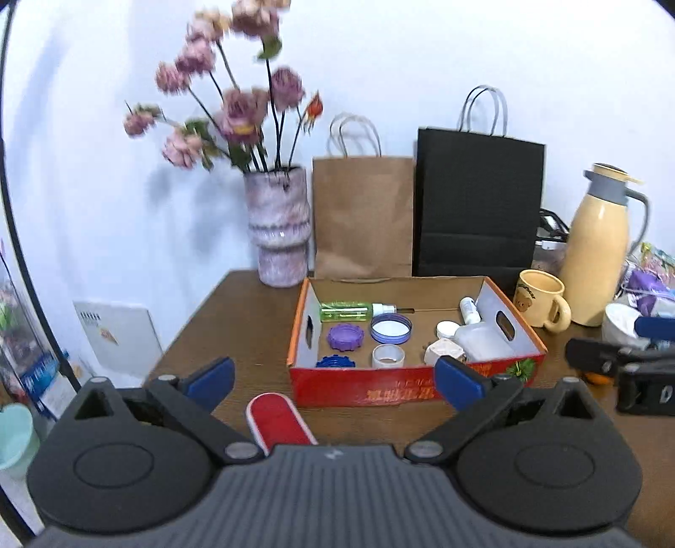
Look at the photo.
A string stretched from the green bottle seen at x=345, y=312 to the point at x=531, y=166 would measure 45.3 cm.
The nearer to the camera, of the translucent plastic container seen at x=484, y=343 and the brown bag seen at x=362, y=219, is the translucent plastic container.
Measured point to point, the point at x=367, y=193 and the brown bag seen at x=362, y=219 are 5.4 cm apart.
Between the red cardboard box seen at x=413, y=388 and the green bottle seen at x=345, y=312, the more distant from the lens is the green bottle.
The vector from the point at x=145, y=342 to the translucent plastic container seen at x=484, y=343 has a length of 103.1 cm.
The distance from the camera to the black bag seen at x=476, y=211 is 54.8 cm.
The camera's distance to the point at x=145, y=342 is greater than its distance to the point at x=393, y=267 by 30.0 cm.
